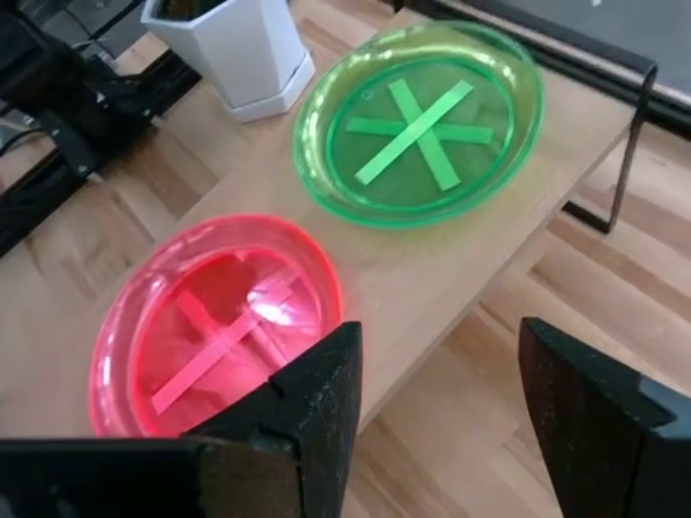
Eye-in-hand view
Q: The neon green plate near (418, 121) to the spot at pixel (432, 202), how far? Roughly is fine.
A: roughly 6 cm
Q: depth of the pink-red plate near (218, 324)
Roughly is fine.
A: That's 29 cm.
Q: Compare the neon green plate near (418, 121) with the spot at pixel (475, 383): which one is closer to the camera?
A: The closer one is the neon green plate near (418, 121).
